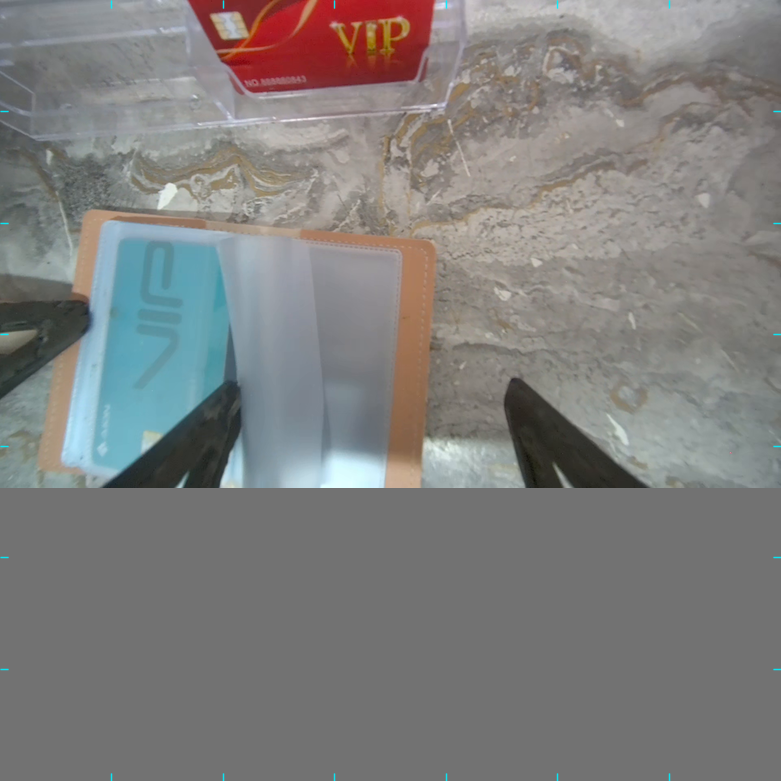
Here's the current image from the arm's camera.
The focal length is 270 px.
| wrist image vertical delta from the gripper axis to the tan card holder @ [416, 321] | 1.5cm up |
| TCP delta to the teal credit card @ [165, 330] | 8.3cm to the left, 0.7cm up and 2.3cm forward |
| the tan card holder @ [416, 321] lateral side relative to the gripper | right |
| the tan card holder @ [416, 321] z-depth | 10.4cm |
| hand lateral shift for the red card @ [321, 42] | 1.8cm to the left |
